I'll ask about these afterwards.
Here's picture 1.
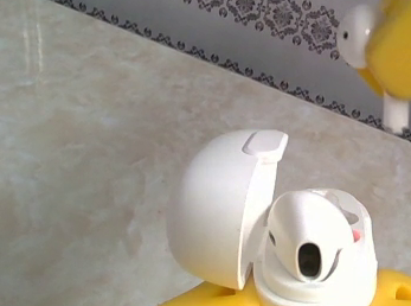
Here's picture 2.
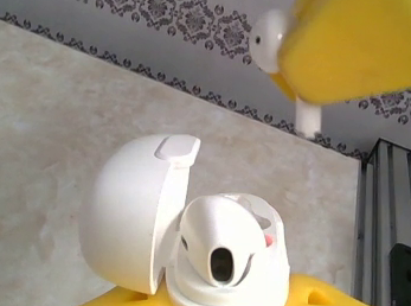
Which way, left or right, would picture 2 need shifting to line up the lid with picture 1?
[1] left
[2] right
2
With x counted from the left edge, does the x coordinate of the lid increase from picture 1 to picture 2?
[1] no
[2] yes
1
